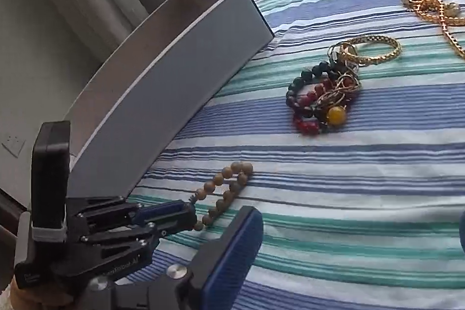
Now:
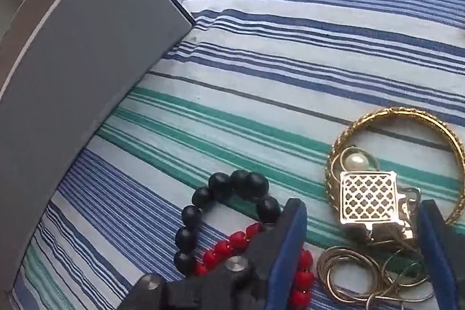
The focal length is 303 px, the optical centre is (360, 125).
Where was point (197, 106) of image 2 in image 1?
[286, 60]
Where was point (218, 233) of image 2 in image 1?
[308, 91]
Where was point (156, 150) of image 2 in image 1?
[265, 83]
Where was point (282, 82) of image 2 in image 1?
[327, 41]
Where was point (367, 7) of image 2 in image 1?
[359, 9]
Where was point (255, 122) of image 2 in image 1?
[319, 55]
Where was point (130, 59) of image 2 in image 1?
[241, 51]
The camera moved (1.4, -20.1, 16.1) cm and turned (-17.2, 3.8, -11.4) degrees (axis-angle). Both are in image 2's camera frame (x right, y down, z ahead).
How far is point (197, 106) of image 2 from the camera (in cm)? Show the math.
Match in image 1: (286, 60)
Lens distortion: too large to triangulate
Depth by eye ~ 17.4 cm
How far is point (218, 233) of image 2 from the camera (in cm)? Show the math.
Match in image 1: (308, 91)
Lens distortion: too large to triangulate
Depth by eye ~ 14.3 cm
